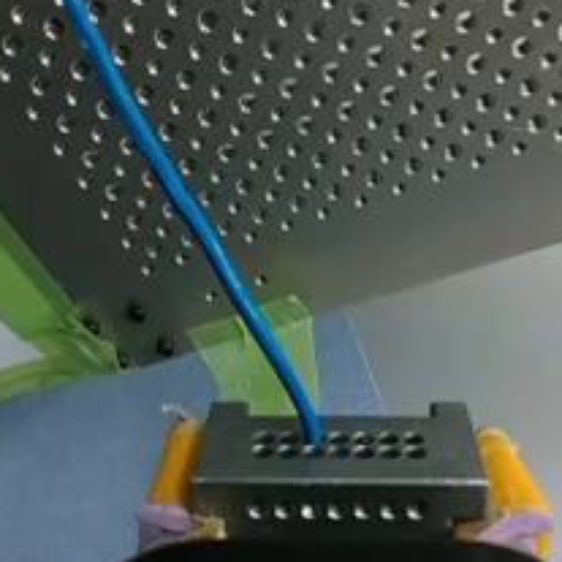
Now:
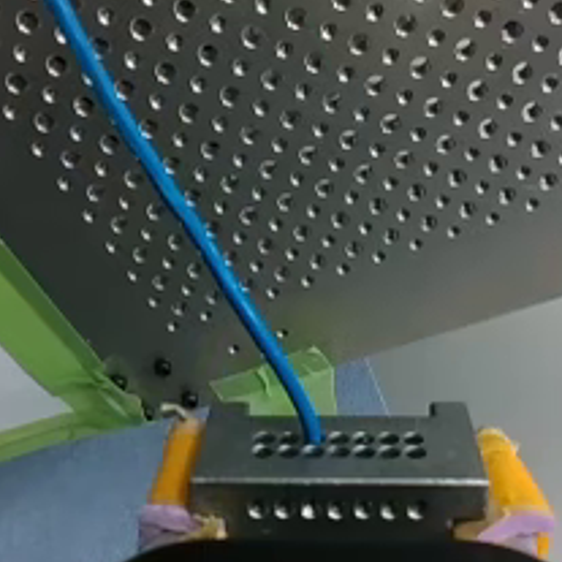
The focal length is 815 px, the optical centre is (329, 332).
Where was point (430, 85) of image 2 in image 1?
[417, 16]
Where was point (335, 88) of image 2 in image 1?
[318, 15]
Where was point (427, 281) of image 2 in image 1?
[410, 227]
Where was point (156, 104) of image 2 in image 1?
[129, 28]
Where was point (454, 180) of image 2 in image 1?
[440, 120]
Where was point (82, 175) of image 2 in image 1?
[53, 103]
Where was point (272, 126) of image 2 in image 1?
[252, 55]
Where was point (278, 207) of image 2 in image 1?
[257, 144]
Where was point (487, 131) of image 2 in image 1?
[475, 67]
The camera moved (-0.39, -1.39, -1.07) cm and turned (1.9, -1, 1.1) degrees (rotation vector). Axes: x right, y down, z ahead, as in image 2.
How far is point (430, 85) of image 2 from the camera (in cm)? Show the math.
Match in image 1: (417, 16)
Lens distortion: small
Corrected for the turn = (417, 16) rotated by (-1.9, 1, -1.1) degrees = (424, 44)
Parallax in y = 44 - 85 = -41 px
Pixels from centre = 44 - 332 = -288 px
Depth = (focal length * move down - pixels from centre * move ahead) / parallax = (815 * (-1.39) - (-288) * (-1.07)) / (-41) = (-1132.85 - 308.16) / (-41) = -1441.01 / (-41) = 35.1 cm
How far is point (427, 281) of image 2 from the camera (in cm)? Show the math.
Match in image 1: (410, 227)
Lens distortion: small
Corrected for the turn = (410, 227) rotated by (-1.9, 1, -1.1) degrees = (422, 253)
Parallax in y = 253 - 281 = -28 px
Pixels from centre = 253 - 332 = -79 px
Depth = (focal length * move down - pixels from centre * move ahead) / parallax = (815 * (-1.39) - (-79) * (-1.07)) / (-28) = (-1132.85 - 84.53) / (-28) = -1217.38 / (-28) = 43.5 cm
